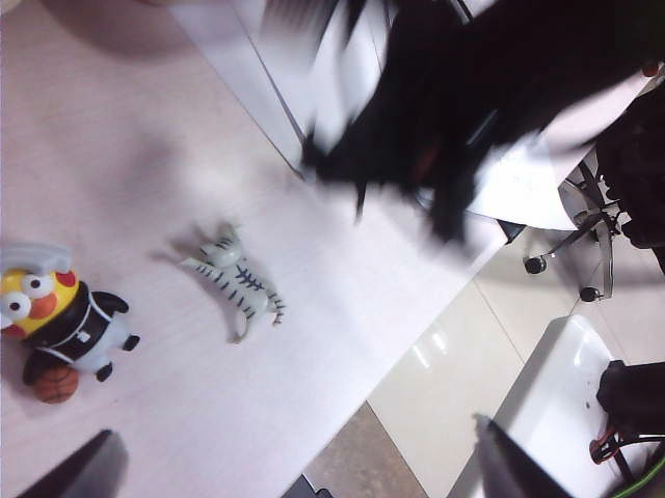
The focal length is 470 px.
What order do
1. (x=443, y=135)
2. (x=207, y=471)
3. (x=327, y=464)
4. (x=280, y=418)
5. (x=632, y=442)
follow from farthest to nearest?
1. (x=327, y=464)
2. (x=632, y=442)
3. (x=280, y=418)
4. (x=207, y=471)
5. (x=443, y=135)

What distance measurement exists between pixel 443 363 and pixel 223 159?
1.177 metres

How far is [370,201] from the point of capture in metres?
0.329

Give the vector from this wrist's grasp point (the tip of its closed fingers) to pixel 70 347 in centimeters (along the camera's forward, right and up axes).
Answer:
(8.5, -9.4, 0.1)

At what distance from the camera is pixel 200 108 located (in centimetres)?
26.9

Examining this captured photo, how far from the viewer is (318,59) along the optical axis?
0.338m

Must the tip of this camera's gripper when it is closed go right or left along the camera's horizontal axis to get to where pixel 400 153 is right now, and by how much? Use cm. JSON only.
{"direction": "right", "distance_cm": 3.7}

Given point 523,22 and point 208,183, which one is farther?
point 208,183

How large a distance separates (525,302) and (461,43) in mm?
1584

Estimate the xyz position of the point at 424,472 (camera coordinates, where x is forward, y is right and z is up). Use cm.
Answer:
(118.9, 20.8, -55.9)

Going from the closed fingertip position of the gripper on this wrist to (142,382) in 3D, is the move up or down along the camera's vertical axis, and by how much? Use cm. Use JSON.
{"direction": "down", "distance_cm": 2.2}

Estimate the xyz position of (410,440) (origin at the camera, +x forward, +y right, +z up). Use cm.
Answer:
(119.1, 17.5, -47.9)

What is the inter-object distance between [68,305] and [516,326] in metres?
1.572

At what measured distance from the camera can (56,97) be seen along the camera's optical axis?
225 millimetres

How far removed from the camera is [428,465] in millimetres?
1202

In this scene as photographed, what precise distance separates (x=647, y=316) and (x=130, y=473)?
2.380 metres

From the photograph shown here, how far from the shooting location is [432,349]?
1323 millimetres

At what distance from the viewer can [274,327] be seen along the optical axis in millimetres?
259

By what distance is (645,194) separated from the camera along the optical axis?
4.585 ft

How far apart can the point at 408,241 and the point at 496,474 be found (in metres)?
0.262

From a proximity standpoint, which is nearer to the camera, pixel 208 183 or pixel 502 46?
pixel 502 46

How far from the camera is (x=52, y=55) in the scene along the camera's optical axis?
22.9 cm

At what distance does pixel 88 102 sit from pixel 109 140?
21 mm

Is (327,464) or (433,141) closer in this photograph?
(433,141)

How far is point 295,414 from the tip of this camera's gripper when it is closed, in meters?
0.166

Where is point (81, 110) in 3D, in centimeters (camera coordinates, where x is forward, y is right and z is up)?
(23.1, -12.6, 6.8)

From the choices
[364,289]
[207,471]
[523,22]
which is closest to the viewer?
[523,22]
